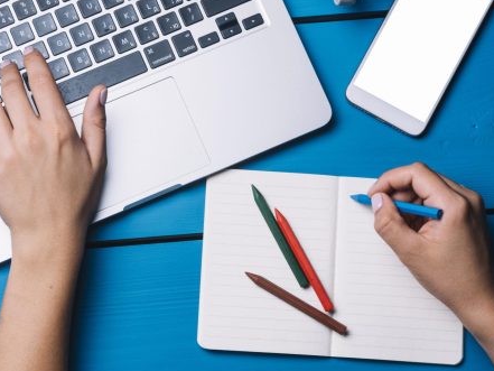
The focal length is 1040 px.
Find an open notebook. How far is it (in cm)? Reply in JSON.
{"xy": [336, 265], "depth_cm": 82.9}
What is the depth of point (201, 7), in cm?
81.0
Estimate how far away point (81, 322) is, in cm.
81.9
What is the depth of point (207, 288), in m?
0.821
